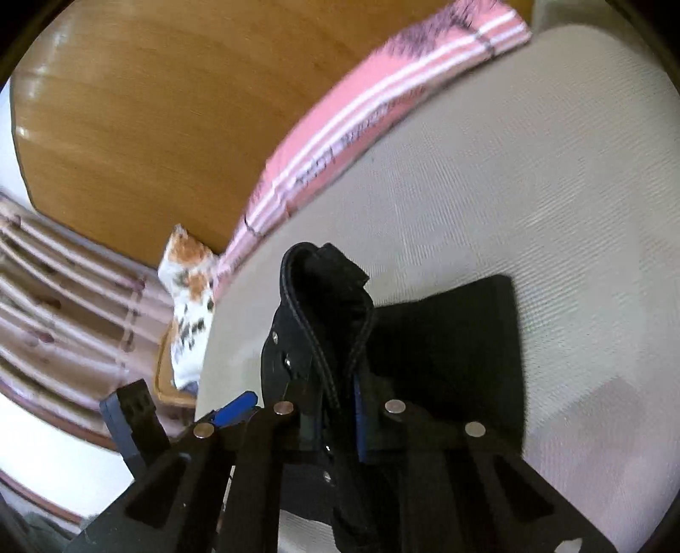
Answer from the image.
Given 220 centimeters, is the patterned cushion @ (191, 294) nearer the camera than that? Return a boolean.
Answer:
True
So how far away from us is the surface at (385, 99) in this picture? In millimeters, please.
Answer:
309 millimeters
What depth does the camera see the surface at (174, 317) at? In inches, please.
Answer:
40.9 inches
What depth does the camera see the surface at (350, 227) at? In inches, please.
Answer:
13.6 inches
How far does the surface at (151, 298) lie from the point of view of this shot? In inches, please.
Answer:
42.3 inches
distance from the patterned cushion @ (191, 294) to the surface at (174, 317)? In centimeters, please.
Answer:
20.1 centimeters
